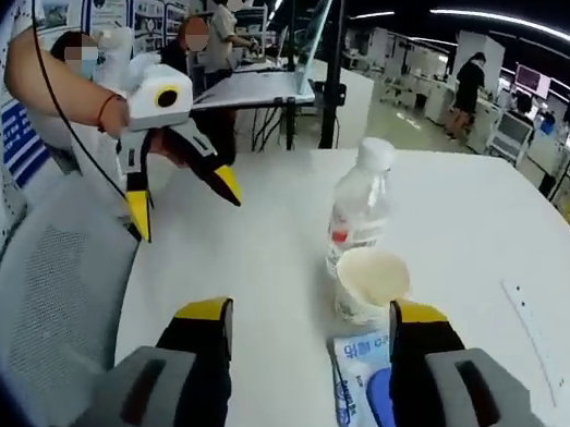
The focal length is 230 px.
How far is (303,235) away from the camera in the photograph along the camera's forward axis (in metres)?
0.342

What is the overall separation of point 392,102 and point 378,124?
1.634 meters

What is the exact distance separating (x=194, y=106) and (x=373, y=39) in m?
5.577

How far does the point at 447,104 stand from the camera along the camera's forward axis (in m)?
2.820

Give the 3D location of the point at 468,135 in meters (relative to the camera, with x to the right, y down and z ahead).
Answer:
(2.681, -1.135, 2.452)

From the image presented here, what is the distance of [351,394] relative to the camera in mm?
168

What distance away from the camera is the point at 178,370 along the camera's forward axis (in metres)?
0.054

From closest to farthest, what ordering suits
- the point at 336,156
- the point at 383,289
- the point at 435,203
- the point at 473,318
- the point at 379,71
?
the point at 383,289, the point at 473,318, the point at 435,203, the point at 336,156, the point at 379,71

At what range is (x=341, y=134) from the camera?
6.337ft

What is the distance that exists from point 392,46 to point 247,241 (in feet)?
18.843

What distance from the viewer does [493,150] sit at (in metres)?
1.766

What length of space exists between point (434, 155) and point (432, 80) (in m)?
4.055

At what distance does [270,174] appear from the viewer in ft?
1.524

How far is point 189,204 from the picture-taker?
395mm

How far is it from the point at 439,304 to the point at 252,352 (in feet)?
0.802

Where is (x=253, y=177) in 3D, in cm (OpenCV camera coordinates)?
(-6.4, -7.3, 45.9)

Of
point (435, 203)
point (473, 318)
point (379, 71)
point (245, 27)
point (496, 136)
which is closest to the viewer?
point (473, 318)

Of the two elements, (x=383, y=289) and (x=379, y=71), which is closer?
(x=383, y=289)

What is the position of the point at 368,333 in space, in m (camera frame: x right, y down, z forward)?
(0.092, 0.140, 0.226)

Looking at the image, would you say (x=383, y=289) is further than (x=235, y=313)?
No

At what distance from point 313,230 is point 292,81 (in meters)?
0.410

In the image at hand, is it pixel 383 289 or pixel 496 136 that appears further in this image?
pixel 496 136

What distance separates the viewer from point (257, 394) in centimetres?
17.8
